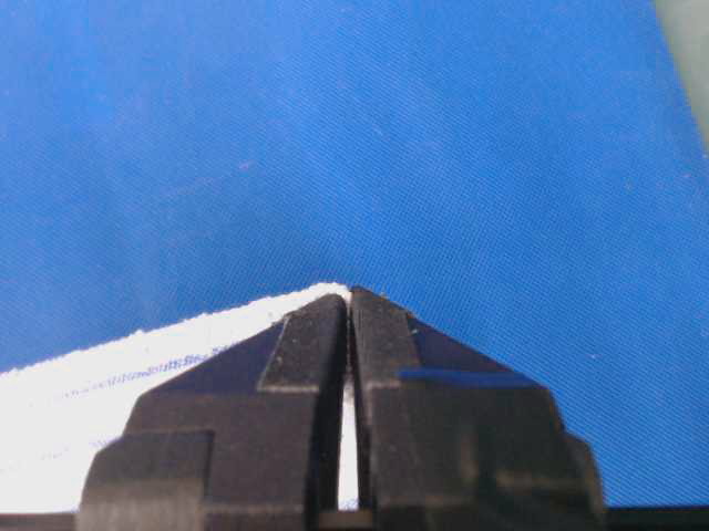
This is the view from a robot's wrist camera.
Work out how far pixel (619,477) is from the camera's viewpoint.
24.2 cm.
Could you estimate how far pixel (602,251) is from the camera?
25.8 cm.
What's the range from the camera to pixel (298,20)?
26.4 cm.
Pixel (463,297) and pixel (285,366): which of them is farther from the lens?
Pixel (463,297).
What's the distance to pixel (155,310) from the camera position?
23.6 cm.
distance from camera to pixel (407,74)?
26.4 cm.
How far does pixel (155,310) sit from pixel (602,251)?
15.7 cm.
